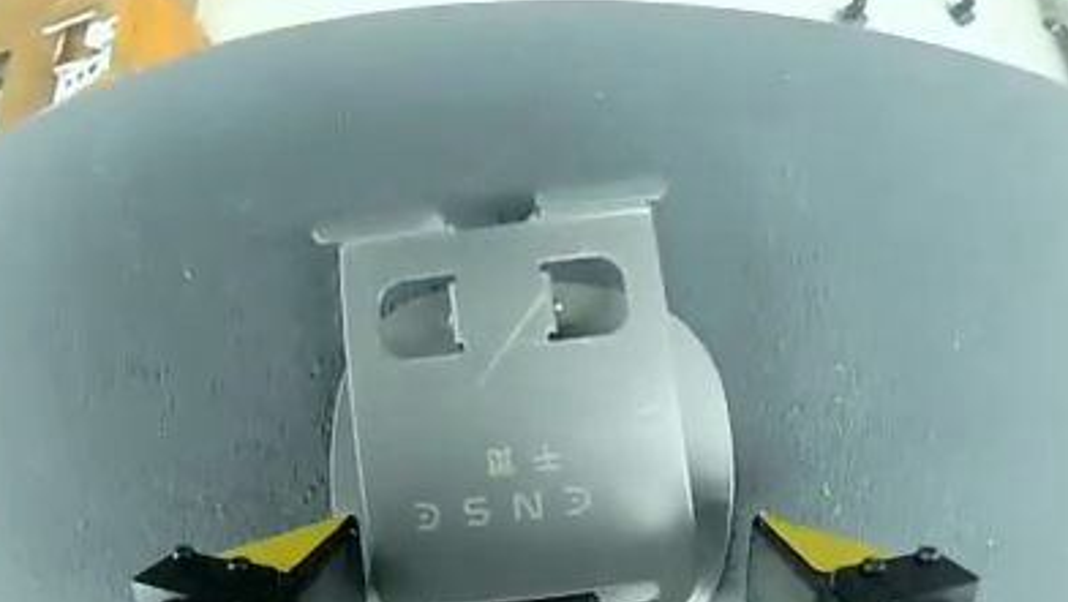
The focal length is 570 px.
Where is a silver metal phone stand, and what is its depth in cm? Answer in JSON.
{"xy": [524, 445], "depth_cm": 10.0}
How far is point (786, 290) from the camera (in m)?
0.125
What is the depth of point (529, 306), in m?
0.103
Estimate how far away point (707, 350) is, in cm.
12.3
